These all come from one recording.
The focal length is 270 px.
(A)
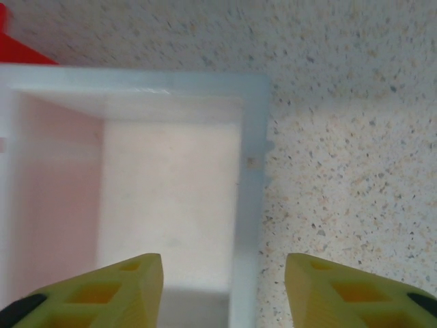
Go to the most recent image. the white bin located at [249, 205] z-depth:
11cm
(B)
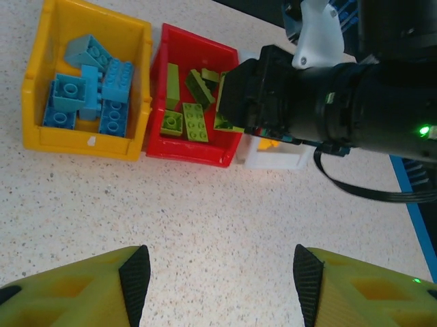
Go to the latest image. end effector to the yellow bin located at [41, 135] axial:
19cm
